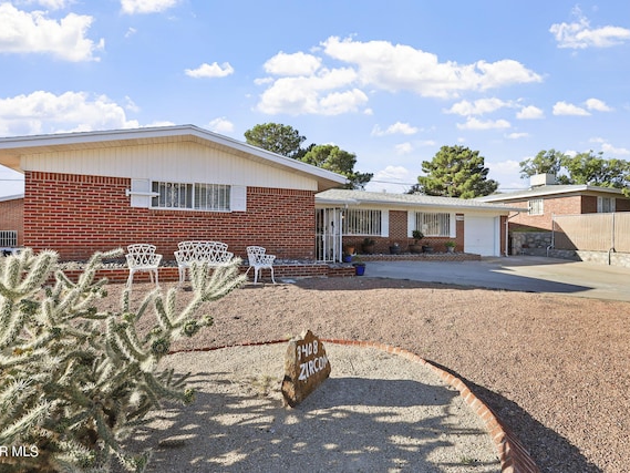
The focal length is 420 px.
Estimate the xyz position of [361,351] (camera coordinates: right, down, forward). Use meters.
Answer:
(0.53, 1.30, 4.74)

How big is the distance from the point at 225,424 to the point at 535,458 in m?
2.28

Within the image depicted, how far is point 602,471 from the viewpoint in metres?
2.94

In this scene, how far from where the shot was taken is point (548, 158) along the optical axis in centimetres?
4334

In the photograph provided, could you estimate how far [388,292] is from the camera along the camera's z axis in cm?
833

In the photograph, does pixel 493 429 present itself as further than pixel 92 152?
No

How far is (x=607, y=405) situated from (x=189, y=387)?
12.5ft

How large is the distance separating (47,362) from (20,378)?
204mm

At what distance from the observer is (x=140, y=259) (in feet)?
29.9

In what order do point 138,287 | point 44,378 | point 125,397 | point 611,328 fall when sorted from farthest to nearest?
point 138,287 → point 611,328 → point 125,397 → point 44,378

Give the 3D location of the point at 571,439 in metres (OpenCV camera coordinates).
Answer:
(2.04, 1.61, 3.31)

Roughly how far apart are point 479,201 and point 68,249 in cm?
2352

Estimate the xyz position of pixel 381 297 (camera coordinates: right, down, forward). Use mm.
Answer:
(1250, 1146, 7865)

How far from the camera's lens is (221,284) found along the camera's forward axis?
8.60 ft

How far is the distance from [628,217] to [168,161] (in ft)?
64.6

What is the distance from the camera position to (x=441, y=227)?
20.0 meters

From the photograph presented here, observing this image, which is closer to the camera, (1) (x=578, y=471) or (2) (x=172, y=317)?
(2) (x=172, y=317)

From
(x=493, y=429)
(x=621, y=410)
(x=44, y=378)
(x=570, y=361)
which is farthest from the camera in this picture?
(x=570, y=361)

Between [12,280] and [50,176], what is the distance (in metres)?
8.75

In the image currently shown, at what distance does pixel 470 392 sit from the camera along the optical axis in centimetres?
359

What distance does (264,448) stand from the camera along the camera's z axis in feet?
9.00

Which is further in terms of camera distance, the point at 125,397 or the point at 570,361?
the point at 570,361

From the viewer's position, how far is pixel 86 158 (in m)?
9.83
